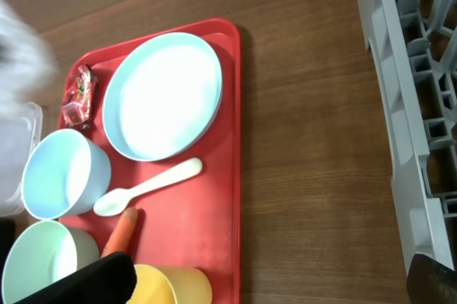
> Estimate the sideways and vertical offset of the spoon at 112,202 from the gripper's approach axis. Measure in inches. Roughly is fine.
left: 8 inches / down: 5 inches
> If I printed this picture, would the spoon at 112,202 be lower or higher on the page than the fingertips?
higher
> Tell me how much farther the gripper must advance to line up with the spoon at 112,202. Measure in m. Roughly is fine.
0.24 meters
